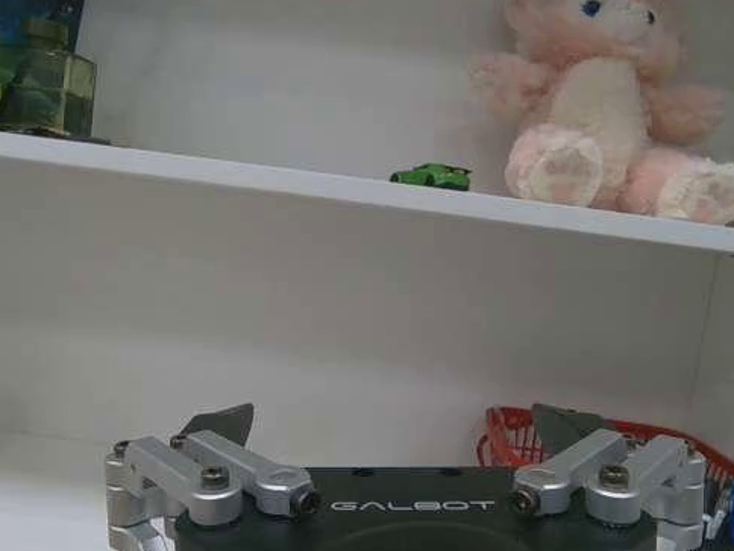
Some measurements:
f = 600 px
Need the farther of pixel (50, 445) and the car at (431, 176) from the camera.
Pixel (50, 445)
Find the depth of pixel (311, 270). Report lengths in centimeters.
Approximately 70.8 centimeters
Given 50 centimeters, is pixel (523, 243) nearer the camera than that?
No
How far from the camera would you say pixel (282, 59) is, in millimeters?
Approximately 683 millimeters
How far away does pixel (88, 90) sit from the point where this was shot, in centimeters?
Approximately 59.3 centimeters
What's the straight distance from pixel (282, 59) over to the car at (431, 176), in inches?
Approximately 11.2 inches
